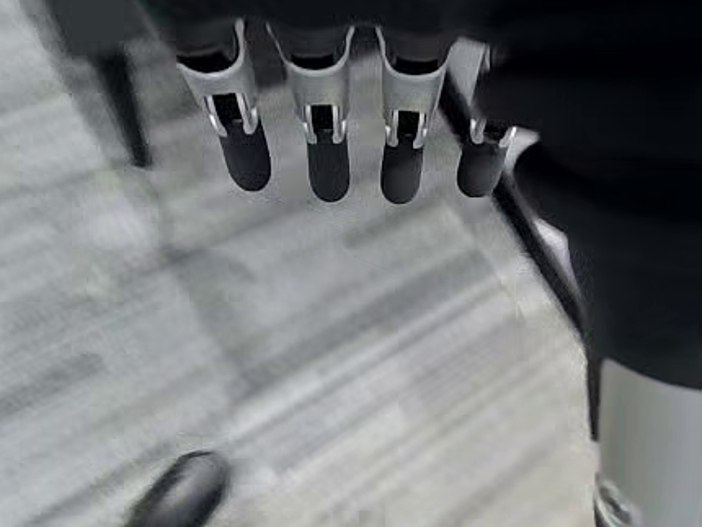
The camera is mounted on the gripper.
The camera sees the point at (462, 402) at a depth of 64.8 centimeters.
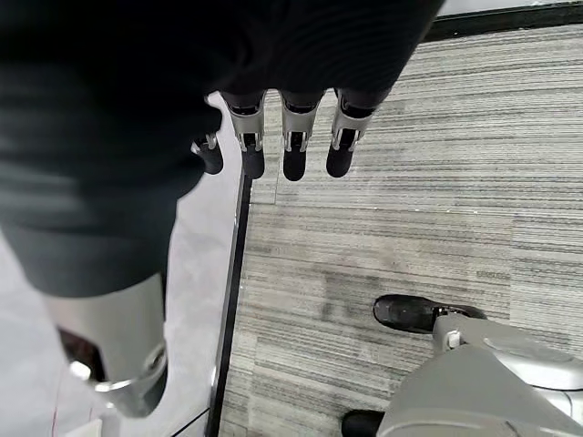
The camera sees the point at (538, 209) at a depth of 54.8 centimeters.
